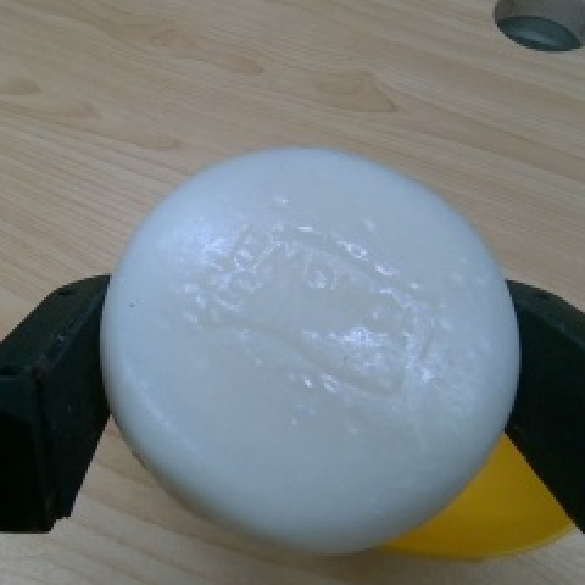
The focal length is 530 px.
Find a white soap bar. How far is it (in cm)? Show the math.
Location: (313, 335)
Edge pixels: (126, 256), (494, 440)
Size in pixels = sqrt((494 - 126)^2 + (440 - 256)^2) = 411 px
Physical size: about 6.0 cm
Distance = focal length * physical size / size in pixels = 530 * 6.0 / 411 = 7.7 cm
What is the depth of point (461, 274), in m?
0.08
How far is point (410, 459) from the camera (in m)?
0.07
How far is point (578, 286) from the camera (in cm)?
19.9
